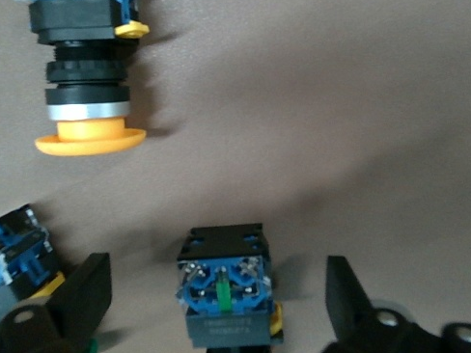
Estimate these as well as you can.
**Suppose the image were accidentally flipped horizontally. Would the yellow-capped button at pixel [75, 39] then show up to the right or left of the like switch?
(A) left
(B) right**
(B) right

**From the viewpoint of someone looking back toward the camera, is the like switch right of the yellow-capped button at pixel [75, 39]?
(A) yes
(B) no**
(B) no

